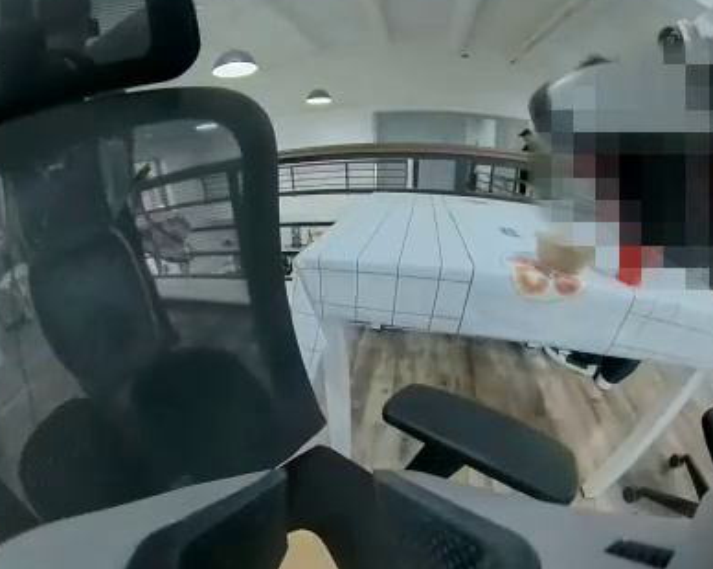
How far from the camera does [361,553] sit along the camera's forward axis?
254mm

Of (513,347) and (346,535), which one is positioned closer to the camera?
(346,535)

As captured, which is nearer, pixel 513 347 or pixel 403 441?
pixel 403 441

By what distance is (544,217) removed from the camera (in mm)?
940

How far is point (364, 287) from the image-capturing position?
47.1 cm

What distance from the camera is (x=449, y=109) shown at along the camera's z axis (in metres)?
5.635

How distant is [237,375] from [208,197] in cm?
20.5

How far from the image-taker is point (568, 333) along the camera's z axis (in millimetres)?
428

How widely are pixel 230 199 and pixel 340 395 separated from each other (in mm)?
526

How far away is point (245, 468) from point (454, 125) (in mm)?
7131

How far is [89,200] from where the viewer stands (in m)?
0.191

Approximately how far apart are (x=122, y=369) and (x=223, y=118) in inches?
11.48

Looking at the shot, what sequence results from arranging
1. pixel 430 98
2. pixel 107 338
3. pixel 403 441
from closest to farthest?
pixel 107 338 → pixel 403 441 → pixel 430 98

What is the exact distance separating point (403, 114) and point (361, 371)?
6.328m

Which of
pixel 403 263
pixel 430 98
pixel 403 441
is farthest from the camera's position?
pixel 430 98

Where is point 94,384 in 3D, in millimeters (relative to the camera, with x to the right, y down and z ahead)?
(-243, 84, 182)

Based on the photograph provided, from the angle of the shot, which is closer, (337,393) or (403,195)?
(337,393)

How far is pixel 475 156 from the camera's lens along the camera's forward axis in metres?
1.299

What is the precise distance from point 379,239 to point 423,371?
847 mm

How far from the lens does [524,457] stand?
0.841 feet

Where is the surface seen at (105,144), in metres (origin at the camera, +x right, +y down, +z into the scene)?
(-0.233, -0.149, 0.200)

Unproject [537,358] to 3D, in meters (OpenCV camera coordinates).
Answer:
(0.925, 0.344, 1.265)

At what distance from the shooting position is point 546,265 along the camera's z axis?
0.444 meters
